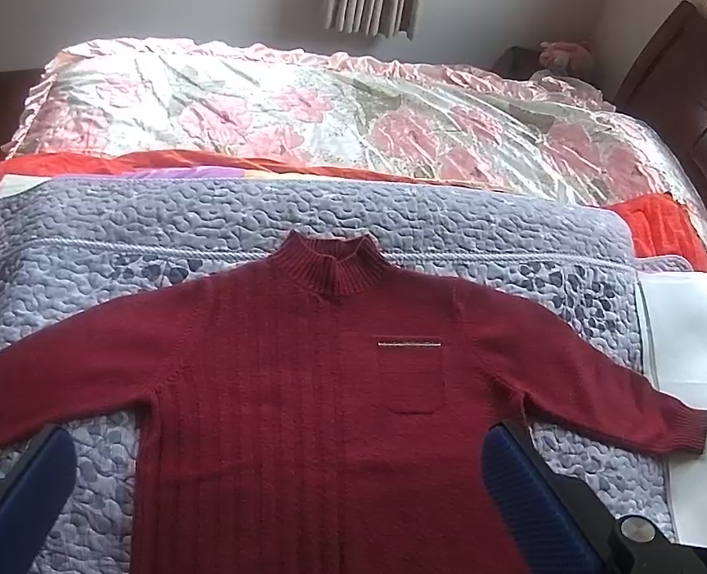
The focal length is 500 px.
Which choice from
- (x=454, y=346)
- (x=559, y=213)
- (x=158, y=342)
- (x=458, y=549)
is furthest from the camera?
(x=559, y=213)

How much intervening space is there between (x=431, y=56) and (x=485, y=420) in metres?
1.885

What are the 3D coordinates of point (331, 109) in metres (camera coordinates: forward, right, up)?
(1.341, -0.053, 0.494)

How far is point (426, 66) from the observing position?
1550 millimetres

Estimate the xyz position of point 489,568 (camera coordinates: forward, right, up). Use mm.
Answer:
(499, 167, -321)

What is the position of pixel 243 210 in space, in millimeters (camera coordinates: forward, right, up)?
(735, -165, 116)

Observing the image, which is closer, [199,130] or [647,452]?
[647,452]

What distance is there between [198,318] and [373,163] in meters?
0.735

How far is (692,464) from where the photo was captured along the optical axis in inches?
25.43

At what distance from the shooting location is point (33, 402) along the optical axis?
493 mm

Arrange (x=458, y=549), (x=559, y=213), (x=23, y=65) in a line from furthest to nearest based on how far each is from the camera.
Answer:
(x=23, y=65) > (x=559, y=213) > (x=458, y=549)

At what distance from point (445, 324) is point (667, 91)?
4.864 ft

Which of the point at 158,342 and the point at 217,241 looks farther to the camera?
the point at 217,241

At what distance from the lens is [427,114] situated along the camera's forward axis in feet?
4.559

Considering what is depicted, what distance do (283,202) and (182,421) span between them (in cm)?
36.9

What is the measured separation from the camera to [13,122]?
5.864ft

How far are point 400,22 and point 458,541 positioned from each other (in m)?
1.856

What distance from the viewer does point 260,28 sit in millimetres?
1879

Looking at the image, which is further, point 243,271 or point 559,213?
point 559,213

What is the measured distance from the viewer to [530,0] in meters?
1.849

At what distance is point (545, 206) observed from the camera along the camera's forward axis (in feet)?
2.699

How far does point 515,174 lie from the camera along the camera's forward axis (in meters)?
1.289

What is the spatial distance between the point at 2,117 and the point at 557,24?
2.602 meters
